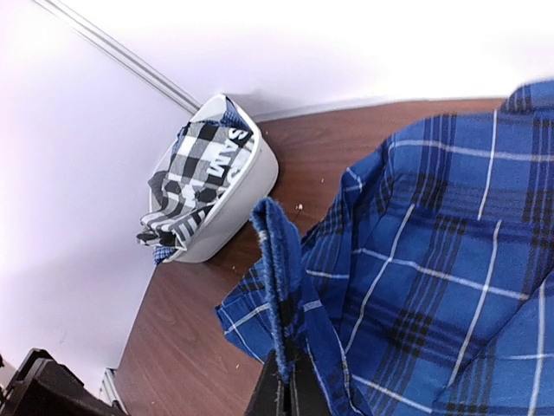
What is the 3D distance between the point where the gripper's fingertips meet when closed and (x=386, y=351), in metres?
0.190

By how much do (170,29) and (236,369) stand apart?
570 mm

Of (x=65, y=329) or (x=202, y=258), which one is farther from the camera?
(x=65, y=329)

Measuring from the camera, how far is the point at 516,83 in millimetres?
262

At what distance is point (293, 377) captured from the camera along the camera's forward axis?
74mm

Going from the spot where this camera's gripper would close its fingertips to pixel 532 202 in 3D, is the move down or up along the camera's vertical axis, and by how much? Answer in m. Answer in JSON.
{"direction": "up", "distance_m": 0.058}

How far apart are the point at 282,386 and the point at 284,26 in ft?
1.397

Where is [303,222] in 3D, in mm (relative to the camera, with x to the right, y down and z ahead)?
(30, 21, 395)

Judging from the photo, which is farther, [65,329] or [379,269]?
[65,329]

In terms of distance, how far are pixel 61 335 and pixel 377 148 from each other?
76.9 centimetres

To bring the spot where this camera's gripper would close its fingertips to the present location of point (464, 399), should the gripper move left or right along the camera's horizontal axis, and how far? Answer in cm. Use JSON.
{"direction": "right", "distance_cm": 14.2}

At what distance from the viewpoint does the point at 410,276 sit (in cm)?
25.8

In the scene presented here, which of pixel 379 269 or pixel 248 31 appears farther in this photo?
pixel 248 31

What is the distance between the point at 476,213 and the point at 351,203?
0.137m

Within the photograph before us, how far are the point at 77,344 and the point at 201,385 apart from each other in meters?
0.427

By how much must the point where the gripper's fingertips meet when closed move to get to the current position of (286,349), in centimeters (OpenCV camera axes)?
(0.0, -1.3, -1.3)

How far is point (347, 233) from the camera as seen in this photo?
0.299m

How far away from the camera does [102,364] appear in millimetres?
596

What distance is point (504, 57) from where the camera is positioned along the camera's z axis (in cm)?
24.5

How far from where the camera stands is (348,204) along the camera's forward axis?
1.033ft

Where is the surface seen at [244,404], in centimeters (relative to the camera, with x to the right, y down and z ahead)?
(-4.7, 25.2, 31.6)

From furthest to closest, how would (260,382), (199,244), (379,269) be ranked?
(199,244), (379,269), (260,382)

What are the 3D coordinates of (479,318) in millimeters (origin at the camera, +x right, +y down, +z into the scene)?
(170, 96, 200)

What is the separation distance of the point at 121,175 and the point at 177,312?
1.131 ft

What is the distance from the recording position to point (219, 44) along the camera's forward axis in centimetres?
45.4

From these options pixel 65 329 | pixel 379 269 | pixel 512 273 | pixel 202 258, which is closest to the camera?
pixel 512 273

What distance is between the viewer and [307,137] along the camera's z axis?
0.471 m
